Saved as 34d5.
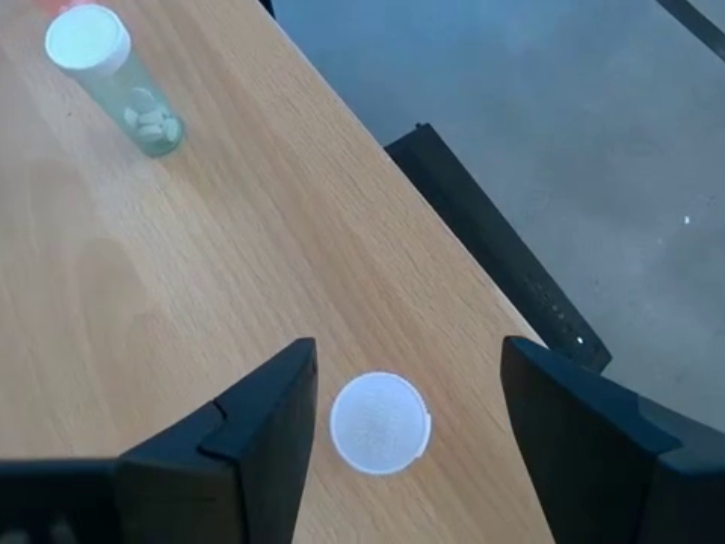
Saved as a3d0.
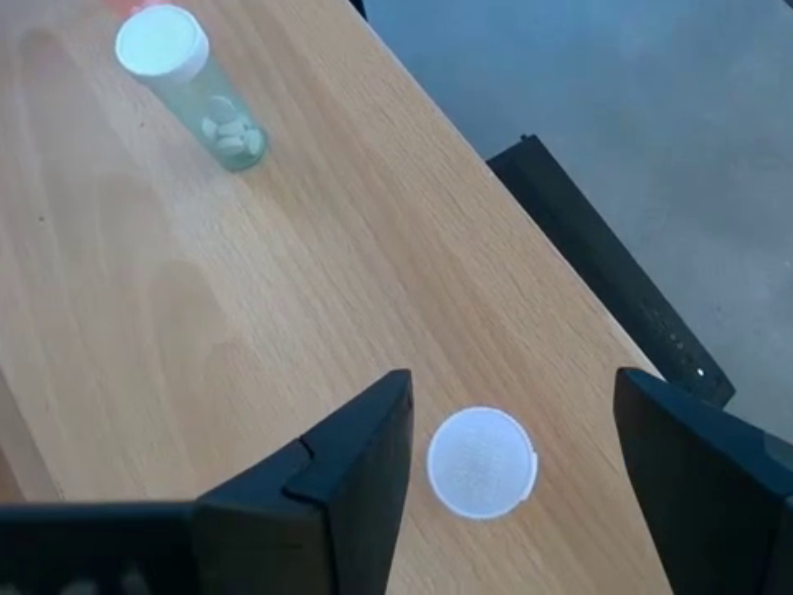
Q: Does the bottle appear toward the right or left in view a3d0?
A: Left
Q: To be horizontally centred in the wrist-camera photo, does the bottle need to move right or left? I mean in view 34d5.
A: Right
